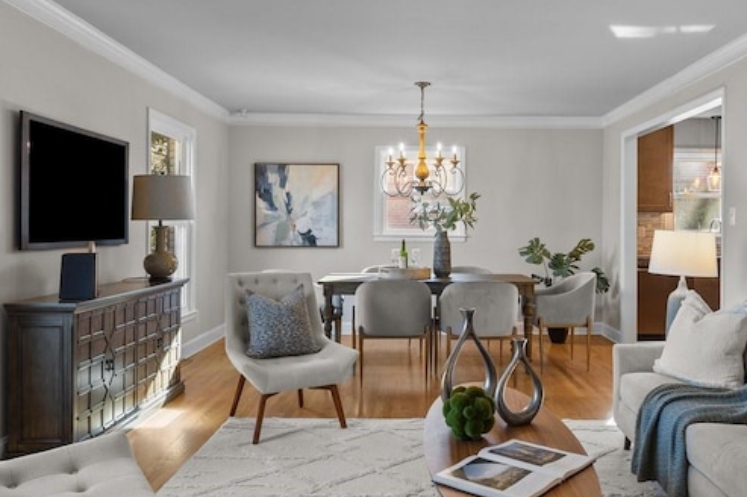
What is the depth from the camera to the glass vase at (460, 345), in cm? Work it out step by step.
Edge pixels: (472, 308), (444, 400)
Actual size parallel to the image plane ~ 37.9 cm
Size in pixels = sqrt((472 - 444)**2 + (400 - 308)**2) = 96 px
Focal length ~ 730 px
Depth = focal length * actual size / size in pixels = 730 * 37.9 / 96 = 288.2 cm
